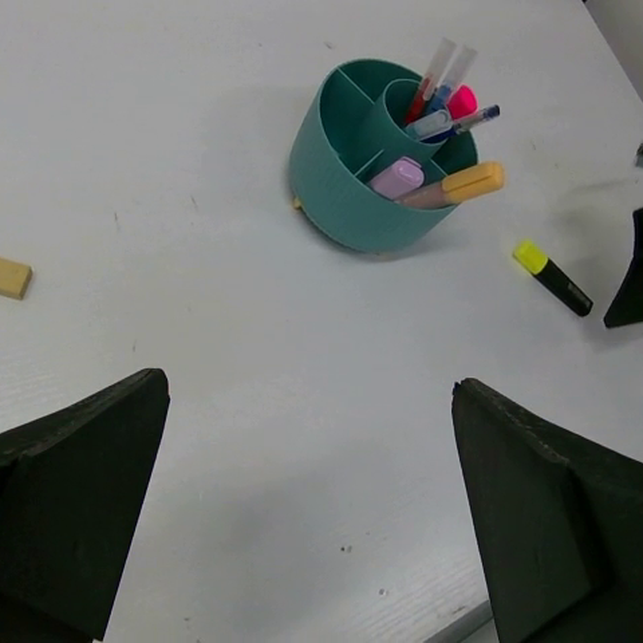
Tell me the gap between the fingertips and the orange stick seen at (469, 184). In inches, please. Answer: 11.9 inches from the fingertips.
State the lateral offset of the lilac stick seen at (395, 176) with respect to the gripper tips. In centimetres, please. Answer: Roughly 4.9 centimetres to the right.
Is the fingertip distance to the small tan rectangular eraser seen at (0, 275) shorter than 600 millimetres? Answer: yes
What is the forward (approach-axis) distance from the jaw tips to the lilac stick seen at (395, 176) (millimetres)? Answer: About 219 millimetres, forward only.
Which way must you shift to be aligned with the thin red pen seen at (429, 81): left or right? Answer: I'm going with right.
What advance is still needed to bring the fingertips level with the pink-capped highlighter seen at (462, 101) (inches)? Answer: I'd say 12.4 inches.
